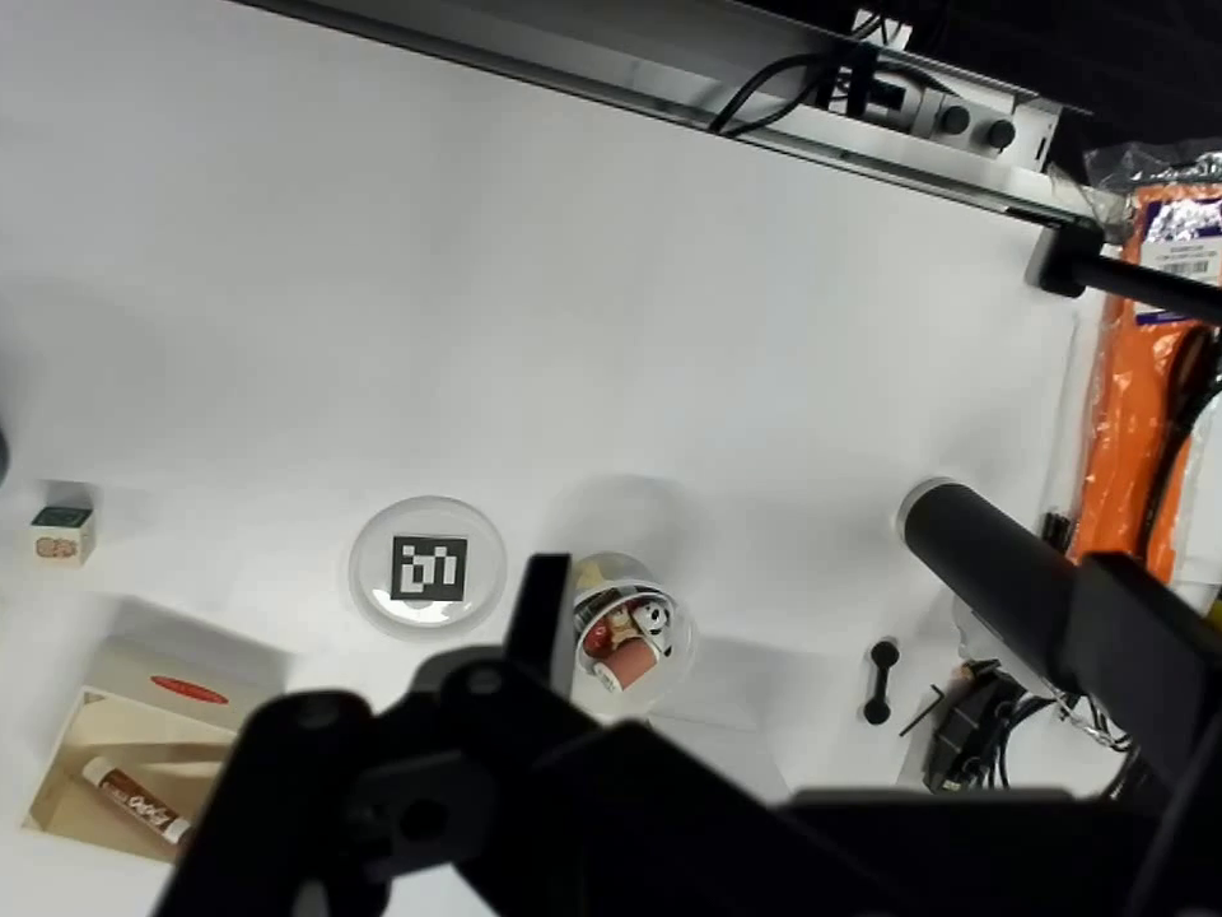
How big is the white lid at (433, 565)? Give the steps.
Physical size ≈ 11.7 cm
Endpoints: (349, 577), (505, 556)
Size in pixels = √((505 - 349)² + (577 - 556)²) = 157 px
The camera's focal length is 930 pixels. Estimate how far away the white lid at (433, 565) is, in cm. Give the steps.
Depth = focal length · physical size / size in pixels = 930 · 11.7 / 157 = 69.3 cm
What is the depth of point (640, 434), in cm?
71.9
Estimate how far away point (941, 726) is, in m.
0.871
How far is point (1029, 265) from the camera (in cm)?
73.6
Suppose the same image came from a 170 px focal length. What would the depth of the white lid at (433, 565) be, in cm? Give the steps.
Depth = focal length · physical size / size in pixels = 170 · 11.7 / 157 = 12.7 cm
